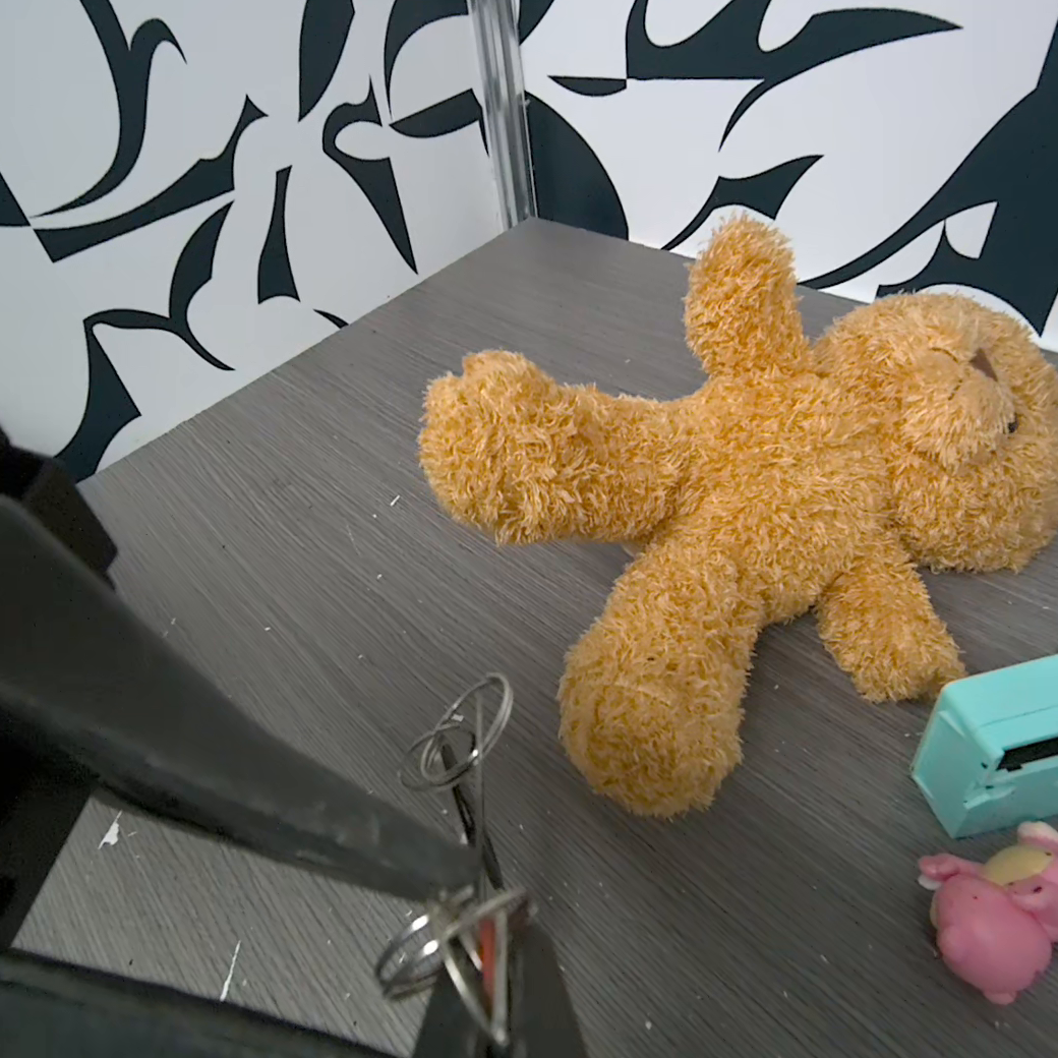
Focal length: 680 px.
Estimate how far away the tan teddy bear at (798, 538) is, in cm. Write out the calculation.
True span ≈ 19.8 cm
Edges: (684, 315), (882, 700)
Apparent span = √((882 − 684)² + (700 − 315)²) = 433 px
Depth = focal length × true span ÷ apparent span = 680 × 19.8 ÷ 433 = 31.1 cm
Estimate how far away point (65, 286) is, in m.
0.57
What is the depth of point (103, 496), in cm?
54.3
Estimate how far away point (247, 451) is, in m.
0.55
